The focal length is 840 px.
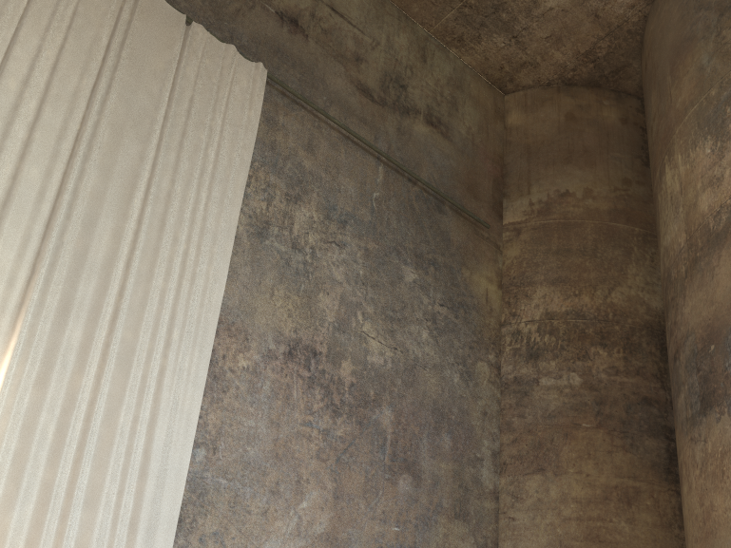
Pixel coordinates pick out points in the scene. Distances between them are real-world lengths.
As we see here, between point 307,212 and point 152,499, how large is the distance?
3.92 m

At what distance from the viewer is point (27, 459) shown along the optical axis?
5934 millimetres

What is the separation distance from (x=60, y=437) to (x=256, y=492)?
186 cm

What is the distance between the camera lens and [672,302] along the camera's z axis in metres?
9.44

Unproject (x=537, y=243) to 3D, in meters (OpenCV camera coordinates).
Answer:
(2.30, -0.39, 11.40)

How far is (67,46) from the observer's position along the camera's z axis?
7.91 metres

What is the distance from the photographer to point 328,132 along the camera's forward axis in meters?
10.1

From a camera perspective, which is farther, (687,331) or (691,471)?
(687,331)

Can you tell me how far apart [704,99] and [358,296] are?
4418mm

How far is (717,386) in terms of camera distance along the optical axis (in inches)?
312

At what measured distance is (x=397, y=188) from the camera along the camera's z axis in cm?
1057

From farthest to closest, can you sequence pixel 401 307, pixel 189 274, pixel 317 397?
pixel 401 307, pixel 317 397, pixel 189 274

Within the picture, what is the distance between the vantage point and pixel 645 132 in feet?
41.8

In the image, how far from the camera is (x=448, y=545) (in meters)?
8.51

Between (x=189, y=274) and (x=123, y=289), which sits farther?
(x=189, y=274)

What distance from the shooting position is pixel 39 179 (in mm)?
7126

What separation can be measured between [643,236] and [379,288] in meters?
4.11

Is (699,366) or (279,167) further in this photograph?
(279,167)

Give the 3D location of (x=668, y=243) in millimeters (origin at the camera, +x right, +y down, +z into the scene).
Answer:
(3496, -336, 9845)

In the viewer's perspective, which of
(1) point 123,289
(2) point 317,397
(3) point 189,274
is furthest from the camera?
(2) point 317,397

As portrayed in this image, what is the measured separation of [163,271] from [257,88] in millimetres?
2724

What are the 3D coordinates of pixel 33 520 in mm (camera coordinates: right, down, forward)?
(-2378, 1751, 5768)

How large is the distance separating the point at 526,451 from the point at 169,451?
14.9 ft
